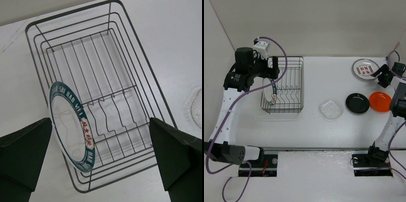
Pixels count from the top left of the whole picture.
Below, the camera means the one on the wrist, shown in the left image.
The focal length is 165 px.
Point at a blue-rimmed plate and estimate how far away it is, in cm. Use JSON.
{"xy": [68, 126], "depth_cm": 45.6}
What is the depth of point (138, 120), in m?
0.466
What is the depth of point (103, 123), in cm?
46.1
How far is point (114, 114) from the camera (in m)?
0.467
